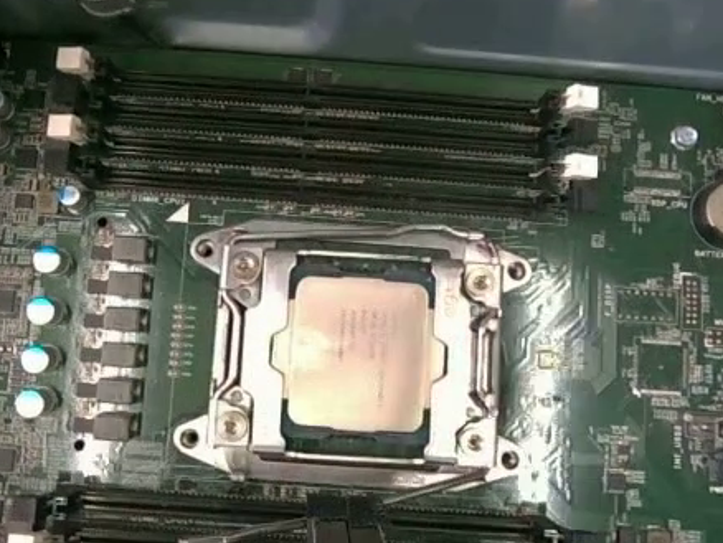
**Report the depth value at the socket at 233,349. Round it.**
19 cm, roughly.

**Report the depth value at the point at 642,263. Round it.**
21 cm, roughly.

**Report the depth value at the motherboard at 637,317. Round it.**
21 cm, roughly.

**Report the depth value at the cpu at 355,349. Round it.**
19 cm, roughly.

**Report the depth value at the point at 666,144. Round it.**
22 cm, roughly.

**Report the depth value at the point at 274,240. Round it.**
20 cm, roughly.

